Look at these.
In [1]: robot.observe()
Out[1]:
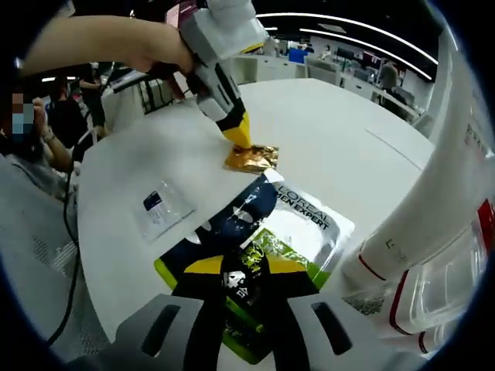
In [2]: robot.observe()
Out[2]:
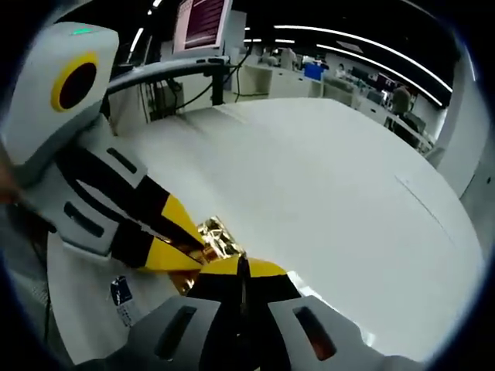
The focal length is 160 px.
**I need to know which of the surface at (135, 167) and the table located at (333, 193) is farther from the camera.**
The table located at (333, 193).

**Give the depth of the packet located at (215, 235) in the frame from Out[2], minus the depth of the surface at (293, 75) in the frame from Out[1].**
-175.2 cm.

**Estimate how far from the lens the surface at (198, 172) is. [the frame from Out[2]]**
20.0 cm.

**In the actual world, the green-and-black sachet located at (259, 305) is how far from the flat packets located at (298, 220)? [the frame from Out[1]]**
8.5 cm.

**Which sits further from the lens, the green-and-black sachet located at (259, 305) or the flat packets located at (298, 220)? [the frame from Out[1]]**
The flat packets.

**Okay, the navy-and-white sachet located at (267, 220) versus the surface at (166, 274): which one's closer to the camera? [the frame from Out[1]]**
The surface at (166, 274).

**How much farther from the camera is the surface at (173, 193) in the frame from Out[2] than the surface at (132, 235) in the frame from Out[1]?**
3.5 cm.

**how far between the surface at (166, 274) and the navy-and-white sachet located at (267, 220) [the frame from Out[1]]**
10.2 cm.

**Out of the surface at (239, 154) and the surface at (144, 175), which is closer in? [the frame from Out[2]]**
The surface at (144, 175).

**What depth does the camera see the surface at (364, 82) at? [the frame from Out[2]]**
300.8 cm.

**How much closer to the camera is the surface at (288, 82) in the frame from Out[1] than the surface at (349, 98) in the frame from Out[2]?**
66.9 cm.

